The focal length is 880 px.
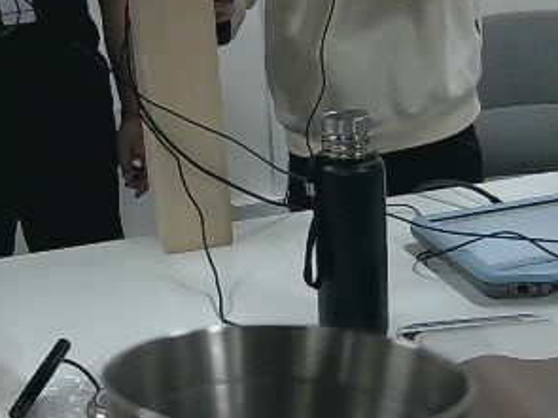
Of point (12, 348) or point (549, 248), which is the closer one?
point (12, 348)

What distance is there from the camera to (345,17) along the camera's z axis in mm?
1477

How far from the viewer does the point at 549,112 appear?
2404 millimetres

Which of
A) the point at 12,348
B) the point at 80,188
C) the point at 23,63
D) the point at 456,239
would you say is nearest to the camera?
the point at 12,348

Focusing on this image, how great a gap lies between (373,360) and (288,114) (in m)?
1.351

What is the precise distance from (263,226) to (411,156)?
16.59 inches

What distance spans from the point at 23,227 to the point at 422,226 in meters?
0.791

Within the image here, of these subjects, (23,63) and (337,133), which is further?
(23,63)

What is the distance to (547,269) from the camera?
3.186ft

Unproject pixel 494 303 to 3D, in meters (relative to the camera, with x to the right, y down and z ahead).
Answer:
(0.228, 0.101, 0.961)

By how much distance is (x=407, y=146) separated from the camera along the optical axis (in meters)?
1.551

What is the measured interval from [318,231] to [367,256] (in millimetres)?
53

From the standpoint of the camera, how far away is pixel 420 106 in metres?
1.528

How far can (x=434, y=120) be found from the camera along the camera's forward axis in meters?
1.552

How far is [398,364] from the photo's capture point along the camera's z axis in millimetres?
251

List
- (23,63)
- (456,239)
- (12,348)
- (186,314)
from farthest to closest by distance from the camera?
(23,63), (456,239), (186,314), (12,348)

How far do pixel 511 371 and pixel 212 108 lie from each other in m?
0.621

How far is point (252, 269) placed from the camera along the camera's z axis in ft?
3.596

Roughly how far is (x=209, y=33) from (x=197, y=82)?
0.062 meters

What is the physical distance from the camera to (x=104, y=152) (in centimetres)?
159.1

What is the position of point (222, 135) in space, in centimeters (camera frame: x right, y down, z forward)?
(-7.3, -9.5, 113.2)

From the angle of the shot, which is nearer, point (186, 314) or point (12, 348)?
point (12, 348)

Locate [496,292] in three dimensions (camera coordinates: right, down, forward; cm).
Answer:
(23.2, 8.9, 97.0)
